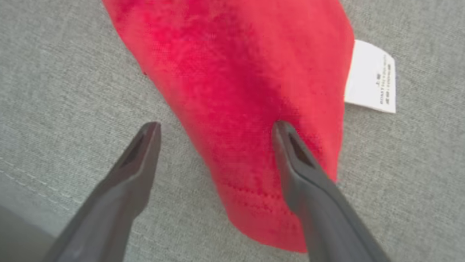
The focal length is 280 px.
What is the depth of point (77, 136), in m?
0.123
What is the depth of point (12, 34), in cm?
12.6
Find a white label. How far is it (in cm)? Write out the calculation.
Location: (370, 76)
Opposite edges: (368, 108), (381, 48)
Apparent span = √((381 - 368)² + (108 - 48)²) = 61 px
Actual span ≈ 2.7 cm
Depth = focal length · actual span / apparent span = 280 · 2.7 / 61 = 12.4 cm
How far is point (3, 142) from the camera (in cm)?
12.3
